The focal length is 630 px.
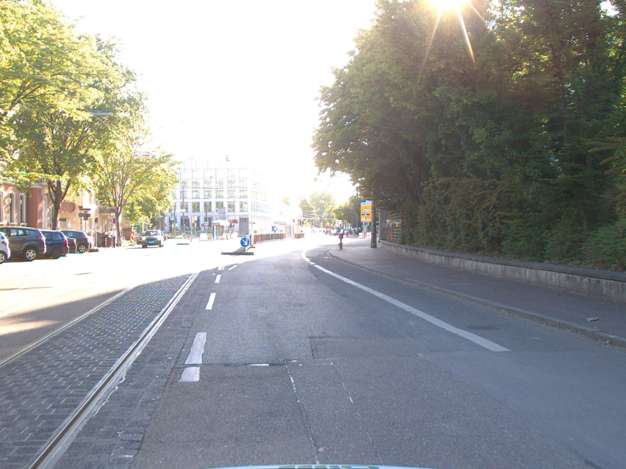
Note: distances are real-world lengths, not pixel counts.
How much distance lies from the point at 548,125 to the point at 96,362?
39.5 feet

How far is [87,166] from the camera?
1611 inches

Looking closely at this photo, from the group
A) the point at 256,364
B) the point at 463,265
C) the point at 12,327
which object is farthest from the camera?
the point at 463,265

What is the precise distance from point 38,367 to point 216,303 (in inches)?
250

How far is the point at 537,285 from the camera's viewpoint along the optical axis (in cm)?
1610

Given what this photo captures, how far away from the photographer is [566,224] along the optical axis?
17.6 metres

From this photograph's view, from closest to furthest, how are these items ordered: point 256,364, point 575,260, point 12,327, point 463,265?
point 256,364, point 12,327, point 575,260, point 463,265

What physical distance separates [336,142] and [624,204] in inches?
811

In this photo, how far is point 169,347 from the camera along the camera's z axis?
8458 millimetres

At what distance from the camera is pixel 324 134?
33.5 metres

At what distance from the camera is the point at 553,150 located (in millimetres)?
17389

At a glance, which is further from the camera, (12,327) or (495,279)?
(495,279)

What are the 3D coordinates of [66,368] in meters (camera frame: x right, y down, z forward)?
(-2.80, 1.45, 7.11)

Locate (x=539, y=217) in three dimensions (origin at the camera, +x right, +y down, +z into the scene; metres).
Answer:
(6.77, -0.47, 19.09)

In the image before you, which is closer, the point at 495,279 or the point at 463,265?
the point at 495,279

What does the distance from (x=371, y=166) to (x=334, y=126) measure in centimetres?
290

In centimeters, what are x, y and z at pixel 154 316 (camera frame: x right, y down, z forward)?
(-290, 143, 1152)

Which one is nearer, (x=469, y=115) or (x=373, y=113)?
(x=469, y=115)

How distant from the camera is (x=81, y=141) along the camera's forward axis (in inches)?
1648

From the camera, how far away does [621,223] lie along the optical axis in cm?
1292

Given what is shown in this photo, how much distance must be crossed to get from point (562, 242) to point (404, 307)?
6604mm

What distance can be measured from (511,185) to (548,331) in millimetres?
8071

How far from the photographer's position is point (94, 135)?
1573 inches
